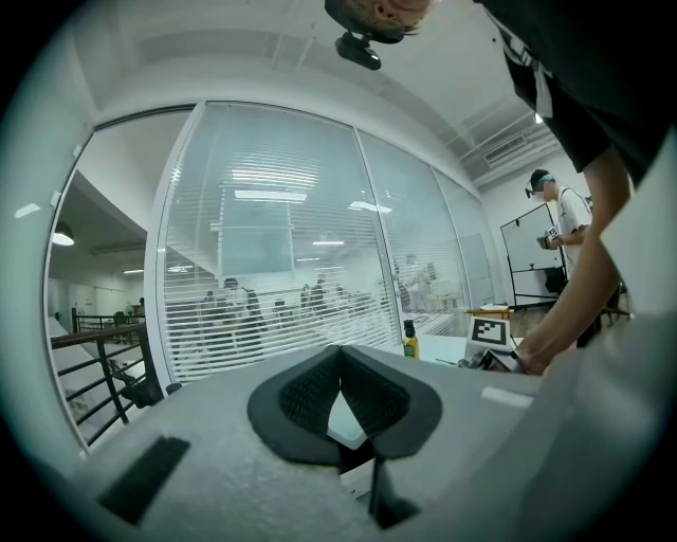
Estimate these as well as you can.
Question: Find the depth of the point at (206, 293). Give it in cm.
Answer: roughly 50.6 centimeters

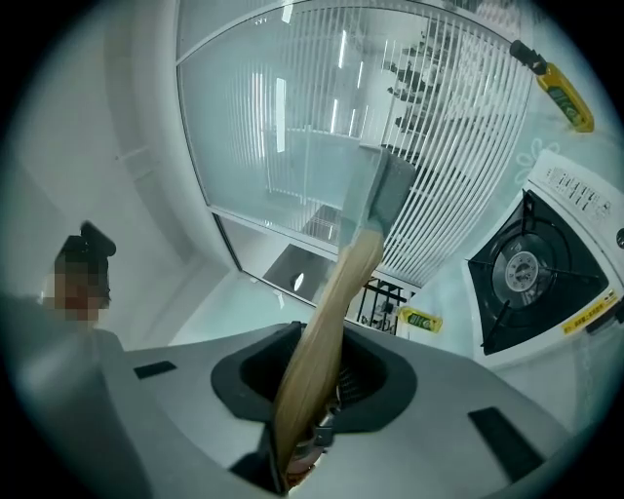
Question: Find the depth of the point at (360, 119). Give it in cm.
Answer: roughly 38.2 centimeters

